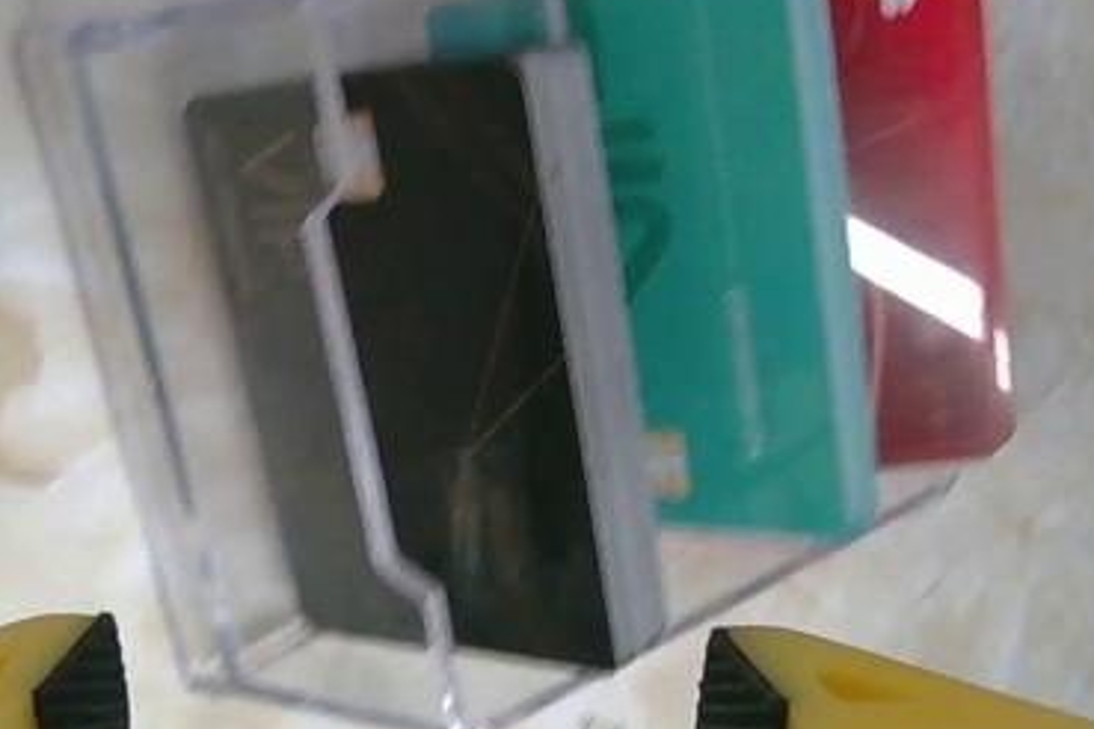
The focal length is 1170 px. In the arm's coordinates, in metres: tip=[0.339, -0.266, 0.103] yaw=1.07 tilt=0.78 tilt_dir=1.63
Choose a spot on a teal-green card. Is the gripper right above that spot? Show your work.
Teal-green card: at (751, 274)
Going straight down, the gripper lands at: (2, 463)
Error right in the picture ≈ 0.083 m
Error up in the picture ≈ 0.026 m
Picture right, in the arm's axes = (cos(yaw), sin(yaw)) = (cos(1.07), sin(1.07)) = (0.480, 0.877)
Picture up, in the arm's axes = (-sin(yaw), cos(yaw)) = (-0.877, 0.480)
Move = error right * picture right + error up * picture up = 0.083 * (0.480, 0.877) + 0.026 * (-0.877, 0.480) = (0.017, 0.085) m
New position = tip + move = (0.339, -0.266) + (0.017, 0.085) = (0.356, -0.181) m
Length of the move = sqrt(0.017^2 + 0.085^2) = 0.087 m
Lined up (within 0.02 m)? 0.087 >= 0.02, so no
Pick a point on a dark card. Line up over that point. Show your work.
Dark card: at (455, 363)
Going straight down, the gripper lands at: (2, 463)
Error right in the picture ≈ 0.044 m
Error up in the picture ≈ 0.016 m
Picture right, in the arm's axes = (cos(yaw), sin(yaw)) = (cos(1.07), sin(1.07)) = (0.480, 0.877)
Picture up, in the arm's axes = (-sin(yaw), cos(yaw)) = (-0.877, 0.480)
Move = error right * picture right + error up * picture up = 0.044 * (0.480, 0.877) + 0.016 * (-0.877, 0.480) = (0.007, 0.046) m
New position = tip + move = (0.339, -0.266) + (0.007, 0.046) = (0.346, -0.220) m
Length of the move = sqrt(0.007^2 + 0.046^2) = 0.047 m
Lined up to begin with (within 0.02 m)? 0.047 >= 0.02, so no
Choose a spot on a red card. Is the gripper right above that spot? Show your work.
Red card: at (929, 214)
Going straight down, the gripper lands at: (2, 463)
Error right in the picture ≈ 0.115 m
Error up in the picture ≈ 0.034 m
Picture right, in the arm's axes = (cos(yaw), sin(yaw)) = (cos(1.07), sin(1.07)) = (0.480, 0.877)
Picture up, in the arm's axes = (-sin(yaw), cos(yaw)) = (-0.877, 0.480)
Move = error right * picture right + error up * picture up = 0.115 * (0.480, 0.877) + 0.034 * (-0.877, 0.480) = (0.025, 0.117) m
New position = tip + move = (0.339, -0.266) + (0.025, 0.117) = (0.364, -0.149) m
Length of the move = sqrt(0.025^2 + 0.117^2) = 0.120 m
Lined up (within 0.02 m)? 0.120 >= 0.02, so no
